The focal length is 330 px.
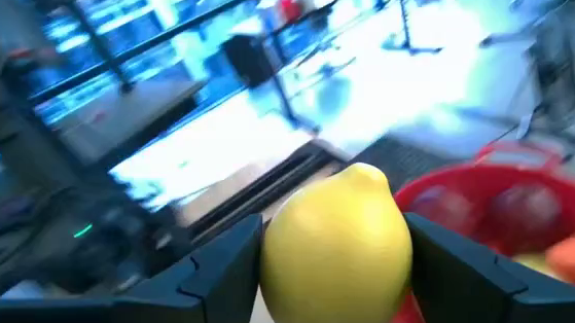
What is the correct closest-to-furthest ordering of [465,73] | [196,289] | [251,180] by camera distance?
[196,289] → [251,180] → [465,73]

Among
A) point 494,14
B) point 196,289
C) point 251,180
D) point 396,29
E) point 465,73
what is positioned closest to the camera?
point 196,289

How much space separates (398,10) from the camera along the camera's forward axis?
10.281 ft

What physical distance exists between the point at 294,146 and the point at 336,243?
2.202 feet

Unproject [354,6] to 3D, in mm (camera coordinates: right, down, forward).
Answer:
(710, -1637, 3528)

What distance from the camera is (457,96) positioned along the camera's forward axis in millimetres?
2200

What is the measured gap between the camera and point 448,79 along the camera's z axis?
7.850 ft

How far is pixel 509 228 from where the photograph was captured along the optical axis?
0.195m

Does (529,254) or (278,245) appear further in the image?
(529,254)

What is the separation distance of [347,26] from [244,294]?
3.859 meters

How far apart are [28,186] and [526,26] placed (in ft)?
10.834

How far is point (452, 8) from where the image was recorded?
3456 millimetres

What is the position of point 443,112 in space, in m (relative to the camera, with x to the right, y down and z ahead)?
(1.011, -0.316, 2.113)

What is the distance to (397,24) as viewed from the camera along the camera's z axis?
3506 mm

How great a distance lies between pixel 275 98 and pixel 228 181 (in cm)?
257.8

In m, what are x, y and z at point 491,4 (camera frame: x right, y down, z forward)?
(1.982, -1.528, 3.159)

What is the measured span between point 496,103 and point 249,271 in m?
2.328

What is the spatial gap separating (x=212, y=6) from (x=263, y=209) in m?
3.135

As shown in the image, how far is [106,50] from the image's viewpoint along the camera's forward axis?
127.9 centimetres

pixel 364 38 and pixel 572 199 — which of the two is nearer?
pixel 572 199

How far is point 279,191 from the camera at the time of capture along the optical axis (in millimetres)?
646

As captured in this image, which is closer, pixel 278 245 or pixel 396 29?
pixel 278 245

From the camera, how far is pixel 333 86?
302.2cm
